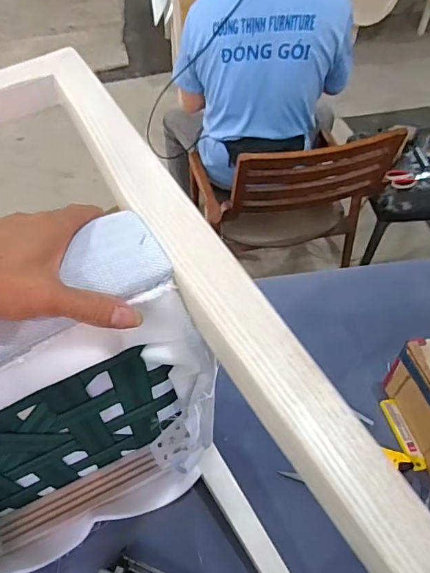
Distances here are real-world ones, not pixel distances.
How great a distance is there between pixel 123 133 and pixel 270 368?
23.1 centimetres

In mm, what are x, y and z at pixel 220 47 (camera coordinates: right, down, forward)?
(-4, -654, 1463)

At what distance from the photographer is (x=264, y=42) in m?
1.45

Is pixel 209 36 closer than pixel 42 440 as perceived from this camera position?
No

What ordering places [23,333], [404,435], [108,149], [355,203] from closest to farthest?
1. [23,333]
2. [108,149]
3. [404,435]
4. [355,203]

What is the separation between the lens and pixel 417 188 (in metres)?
1.75

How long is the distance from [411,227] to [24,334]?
2093 millimetres

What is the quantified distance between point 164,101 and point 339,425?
2.29 meters

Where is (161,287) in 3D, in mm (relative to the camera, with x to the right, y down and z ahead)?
(-41, 5, 324)

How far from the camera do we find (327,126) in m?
1.99

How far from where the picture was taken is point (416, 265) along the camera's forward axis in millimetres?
1196

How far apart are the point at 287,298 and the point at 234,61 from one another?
842 millimetres

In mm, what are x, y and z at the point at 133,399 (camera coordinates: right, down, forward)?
(-112, 156, 566)

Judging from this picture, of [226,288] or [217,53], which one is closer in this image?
[226,288]

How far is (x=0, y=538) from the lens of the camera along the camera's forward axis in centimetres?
60.7

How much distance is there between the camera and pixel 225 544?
655mm

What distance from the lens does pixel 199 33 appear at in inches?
58.23

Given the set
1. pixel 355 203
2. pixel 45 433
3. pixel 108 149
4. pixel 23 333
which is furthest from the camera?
pixel 355 203

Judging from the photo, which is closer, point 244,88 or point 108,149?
point 108,149

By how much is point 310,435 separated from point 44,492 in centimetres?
58.5

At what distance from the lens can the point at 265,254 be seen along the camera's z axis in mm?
2147

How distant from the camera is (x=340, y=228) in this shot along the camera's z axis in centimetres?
165.2

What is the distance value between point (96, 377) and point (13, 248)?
0.788ft
